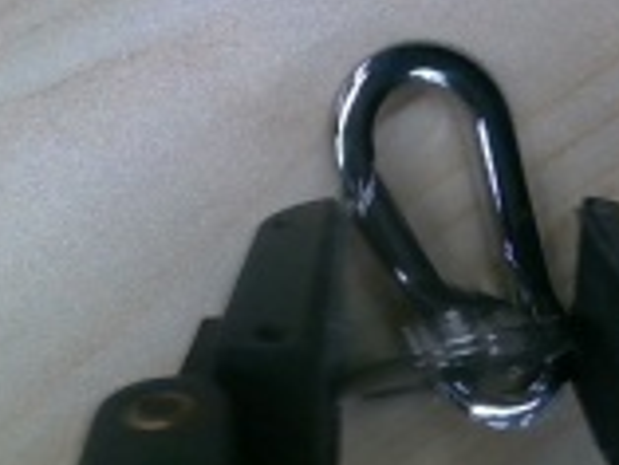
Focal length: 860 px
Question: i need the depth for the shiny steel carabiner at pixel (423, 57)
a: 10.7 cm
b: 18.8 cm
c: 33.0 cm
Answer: a

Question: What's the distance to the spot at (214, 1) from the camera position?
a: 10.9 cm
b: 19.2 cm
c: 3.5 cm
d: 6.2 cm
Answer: a

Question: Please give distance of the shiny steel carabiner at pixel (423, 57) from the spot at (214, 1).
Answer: 2.7 cm

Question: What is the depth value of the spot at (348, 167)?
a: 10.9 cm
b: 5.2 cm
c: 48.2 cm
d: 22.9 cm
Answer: a

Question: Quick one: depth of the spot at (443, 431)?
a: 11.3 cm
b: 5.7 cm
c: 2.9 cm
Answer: a

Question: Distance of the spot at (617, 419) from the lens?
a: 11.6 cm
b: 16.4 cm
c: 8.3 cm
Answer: c

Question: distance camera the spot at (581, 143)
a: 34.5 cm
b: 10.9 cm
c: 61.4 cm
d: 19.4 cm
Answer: b

